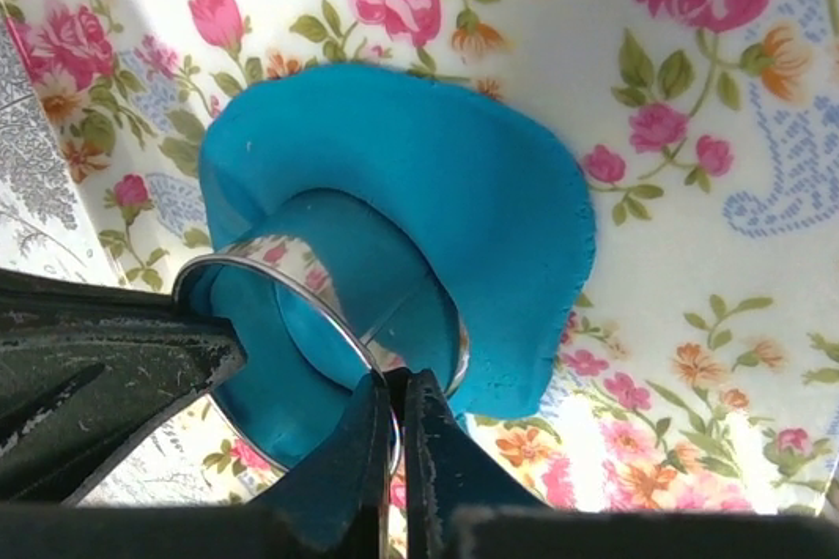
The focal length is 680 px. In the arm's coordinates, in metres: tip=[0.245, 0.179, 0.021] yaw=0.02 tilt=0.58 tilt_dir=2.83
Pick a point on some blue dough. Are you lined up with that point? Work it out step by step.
Blue dough: pixel (370, 133)
Where the gripper would land: (434, 345)
Offset right in the image ≈ -0.020 m
Offset up in the image ≈ 0.046 m
Image right, in the arm's axes = (cos(yaw), sin(yaw)) = (cos(0.02), sin(0.02)) = (1.000, 0.020)
Image up, in the arm's axes = (-sin(yaw), cos(yaw)) = (-0.020, 1.000)
Move = offset right × image right + offset up × image up = -0.020 × (1.000, 0.020) + 0.046 × (-0.020, 1.000) = (-0.021, 0.046) m
New position = tip + move = (0.245, 0.179) + (-0.021, 0.046) = (0.224, 0.225) m
Distance to move = √((-0.021)² + 0.046²) = 0.051 m
Lined up (within 0.02 m)? 0.051 ≥ 0.02, so no
